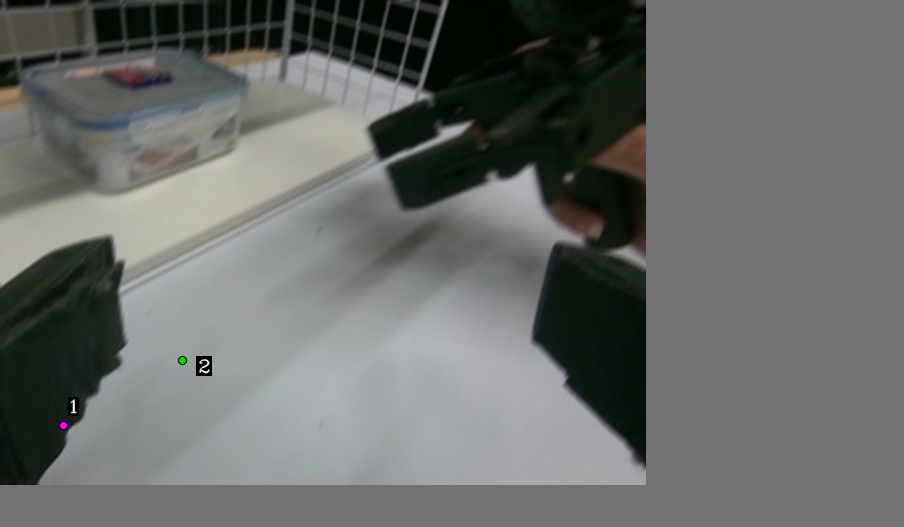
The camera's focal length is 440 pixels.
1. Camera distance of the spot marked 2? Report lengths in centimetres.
About 19.1 cm from the camera.
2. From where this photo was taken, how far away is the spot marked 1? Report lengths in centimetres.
Maybe 6.8 cm.
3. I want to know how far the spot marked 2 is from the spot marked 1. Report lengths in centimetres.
approx 12.7 cm
